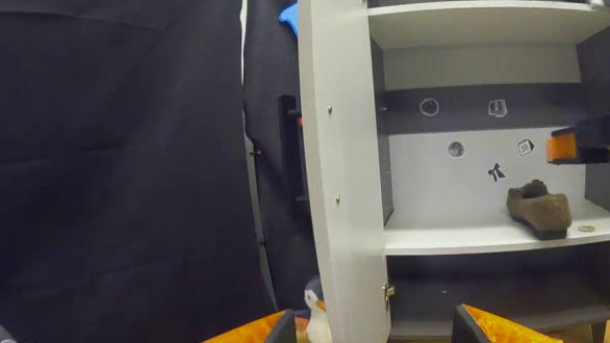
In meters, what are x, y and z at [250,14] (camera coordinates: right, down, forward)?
(-0.237, -0.663, 1.118)

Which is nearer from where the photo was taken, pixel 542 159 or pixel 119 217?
pixel 542 159

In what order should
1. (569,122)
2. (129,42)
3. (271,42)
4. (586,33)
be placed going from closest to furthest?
(586,33), (569,122), (129,42), (271,42)

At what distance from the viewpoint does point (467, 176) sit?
0.704 m

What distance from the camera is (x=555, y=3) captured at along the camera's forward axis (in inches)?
14.13

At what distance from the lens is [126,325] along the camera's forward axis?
0.746m

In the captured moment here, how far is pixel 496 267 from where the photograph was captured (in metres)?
0.664

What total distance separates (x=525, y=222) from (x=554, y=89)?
1.281 feet

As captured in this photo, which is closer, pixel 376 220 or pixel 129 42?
pixel 376 220

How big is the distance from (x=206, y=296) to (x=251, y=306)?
0.723ft

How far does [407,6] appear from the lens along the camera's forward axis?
461 mm

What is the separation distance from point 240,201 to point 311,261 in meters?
0.371

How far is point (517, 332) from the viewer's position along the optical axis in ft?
0.319

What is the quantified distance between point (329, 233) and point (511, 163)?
588mm

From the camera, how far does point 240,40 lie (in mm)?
1104

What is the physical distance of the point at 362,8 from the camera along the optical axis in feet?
1.490

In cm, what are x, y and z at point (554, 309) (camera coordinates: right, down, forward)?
(44.9, 30.6, 44.2)

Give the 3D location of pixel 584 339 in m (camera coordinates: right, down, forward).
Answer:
(0.546, 0.413, 0.417)

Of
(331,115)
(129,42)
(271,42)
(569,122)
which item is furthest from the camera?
(271,42)

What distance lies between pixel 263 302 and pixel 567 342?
1.038m

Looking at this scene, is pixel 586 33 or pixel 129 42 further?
pixel 129 42

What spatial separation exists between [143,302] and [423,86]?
99.4cm

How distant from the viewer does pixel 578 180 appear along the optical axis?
59.5 cm
